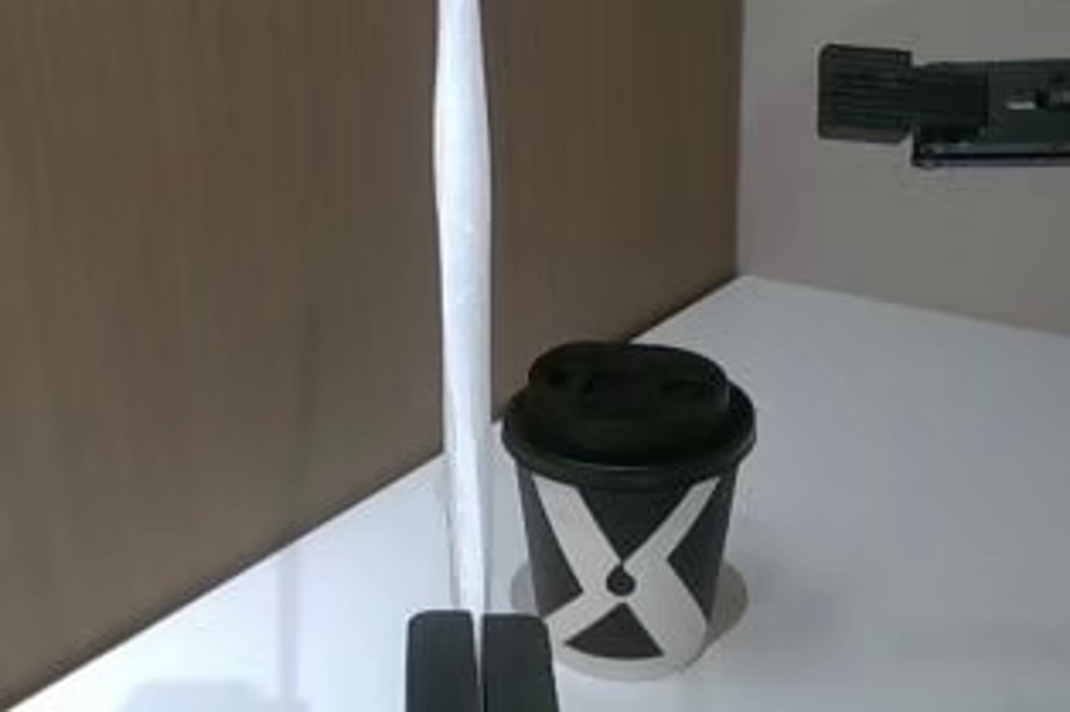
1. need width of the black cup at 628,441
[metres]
0.073m
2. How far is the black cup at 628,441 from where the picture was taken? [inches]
17.8in
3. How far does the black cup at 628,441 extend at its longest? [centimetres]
12.1cm
